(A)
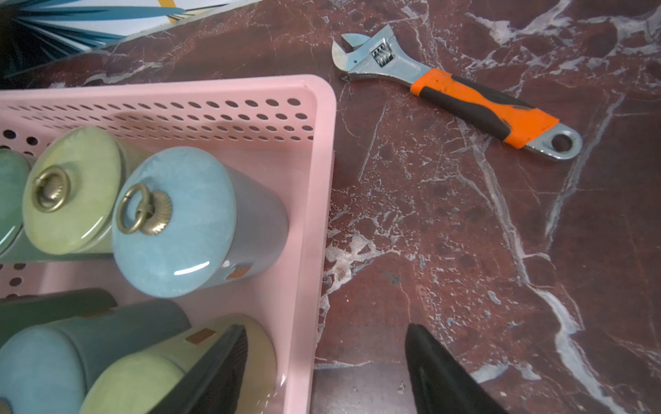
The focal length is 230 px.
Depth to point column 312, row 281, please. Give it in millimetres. 114 mm.
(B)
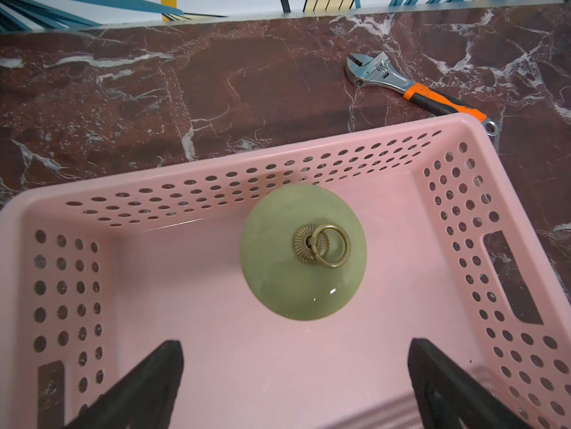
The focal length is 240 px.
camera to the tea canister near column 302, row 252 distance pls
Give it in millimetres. 138 mm.
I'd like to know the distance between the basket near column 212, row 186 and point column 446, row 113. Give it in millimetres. 286 mm.
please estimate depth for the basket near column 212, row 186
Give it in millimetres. 186 mm.
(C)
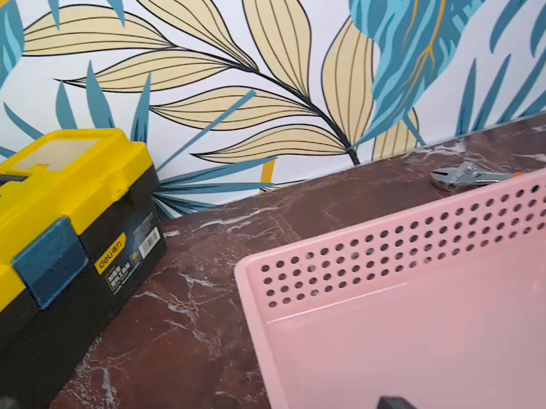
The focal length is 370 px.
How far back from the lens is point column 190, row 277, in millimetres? 471 mm.
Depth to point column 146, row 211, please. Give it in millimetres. 460 mm.
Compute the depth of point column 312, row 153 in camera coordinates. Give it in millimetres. 634 mm.
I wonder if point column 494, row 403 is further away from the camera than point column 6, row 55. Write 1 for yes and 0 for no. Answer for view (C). 0
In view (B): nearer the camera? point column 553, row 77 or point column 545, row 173 Point column 545, row 173.
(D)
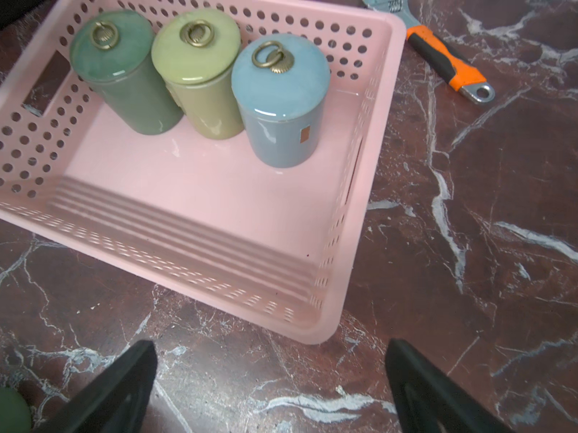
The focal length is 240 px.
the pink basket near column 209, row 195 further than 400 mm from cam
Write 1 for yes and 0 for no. 0
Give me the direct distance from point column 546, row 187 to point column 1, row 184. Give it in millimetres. 539 mm.
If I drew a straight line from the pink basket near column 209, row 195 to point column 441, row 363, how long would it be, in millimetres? 263 mm.
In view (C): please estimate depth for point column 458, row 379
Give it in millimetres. 341 mm.
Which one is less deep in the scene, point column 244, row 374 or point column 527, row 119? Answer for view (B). Point column 244, row 374.
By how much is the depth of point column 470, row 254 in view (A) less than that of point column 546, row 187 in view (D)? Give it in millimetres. 90 mm.
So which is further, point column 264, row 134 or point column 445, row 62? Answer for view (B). Point column 445, row 62.
